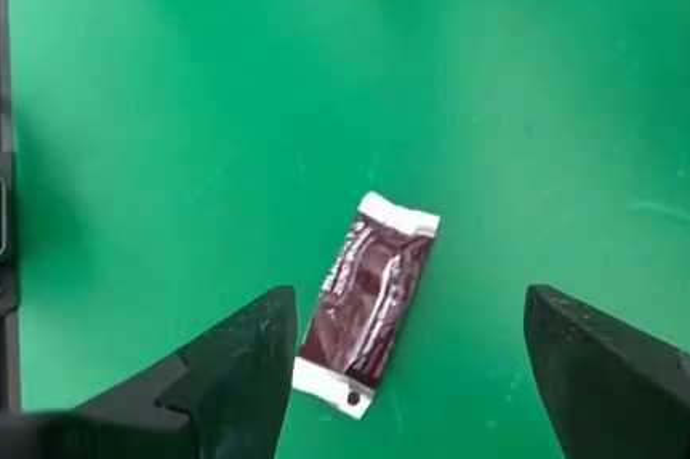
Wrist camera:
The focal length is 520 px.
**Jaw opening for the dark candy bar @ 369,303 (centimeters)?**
About 3.2 cm.

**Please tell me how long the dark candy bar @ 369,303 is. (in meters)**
It's 0.075 m long.

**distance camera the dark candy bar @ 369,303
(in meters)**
0.187 m.

